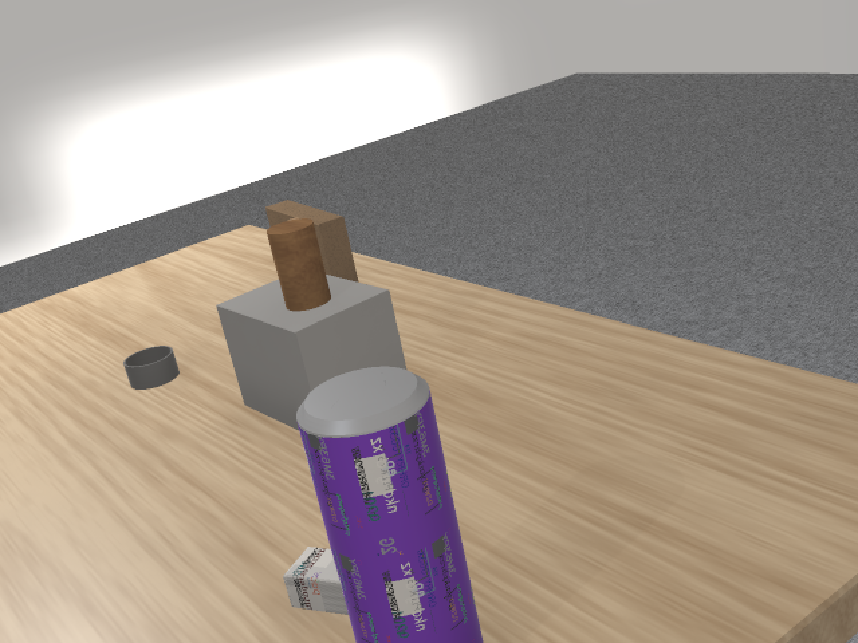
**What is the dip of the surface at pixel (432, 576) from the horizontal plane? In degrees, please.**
90

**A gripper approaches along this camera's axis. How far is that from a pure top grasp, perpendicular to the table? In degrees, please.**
69

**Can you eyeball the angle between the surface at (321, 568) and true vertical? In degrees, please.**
90

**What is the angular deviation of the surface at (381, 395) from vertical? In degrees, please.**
90

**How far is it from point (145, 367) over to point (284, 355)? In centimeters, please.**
19

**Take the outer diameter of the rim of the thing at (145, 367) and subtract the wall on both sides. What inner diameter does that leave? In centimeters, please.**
4

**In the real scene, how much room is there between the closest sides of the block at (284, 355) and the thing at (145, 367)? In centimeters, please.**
10

